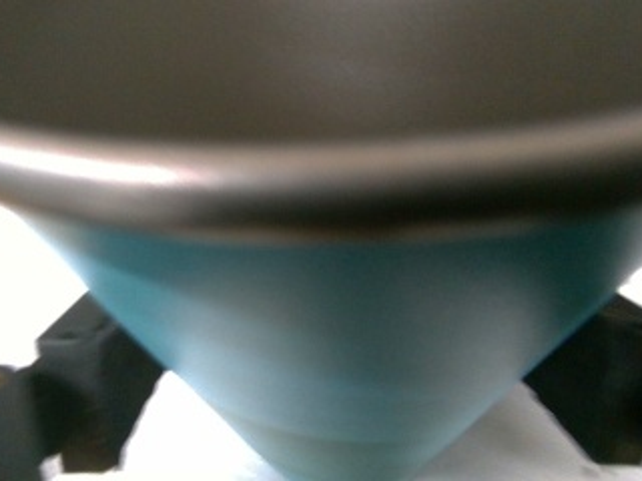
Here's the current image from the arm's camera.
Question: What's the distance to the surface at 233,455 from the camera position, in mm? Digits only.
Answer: 130

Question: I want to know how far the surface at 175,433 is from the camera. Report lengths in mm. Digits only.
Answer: 134

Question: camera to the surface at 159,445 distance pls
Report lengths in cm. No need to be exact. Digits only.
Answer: 13

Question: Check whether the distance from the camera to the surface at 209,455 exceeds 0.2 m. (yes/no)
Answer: No.

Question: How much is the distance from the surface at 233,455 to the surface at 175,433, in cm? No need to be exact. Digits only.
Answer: 2

